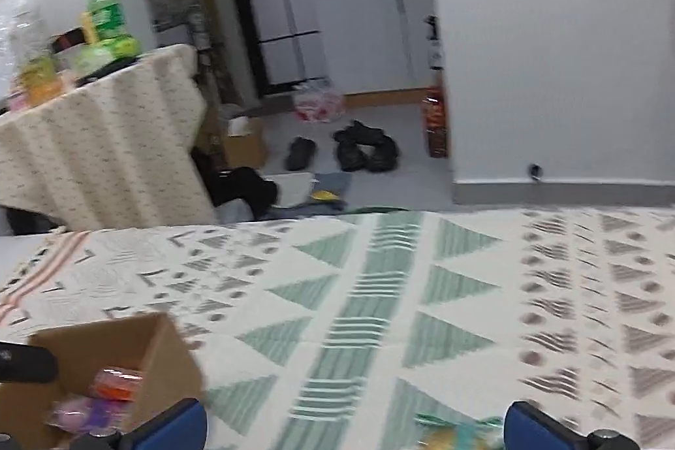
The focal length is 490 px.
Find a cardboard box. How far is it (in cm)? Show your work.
Pixel: (244, 150)
Opposite edges: (223, 147), (264, 141)
Size in pixels = √((264 − 223)² + (147 − 141)²) = 41 px
Actual size ≈ 18.8 cm
Depth = focal length × actual size / size in pixels = 490 × 18.8 / 41 = 224.7 cm
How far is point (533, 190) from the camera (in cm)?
148.3
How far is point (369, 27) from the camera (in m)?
2.416
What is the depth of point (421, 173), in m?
1.832
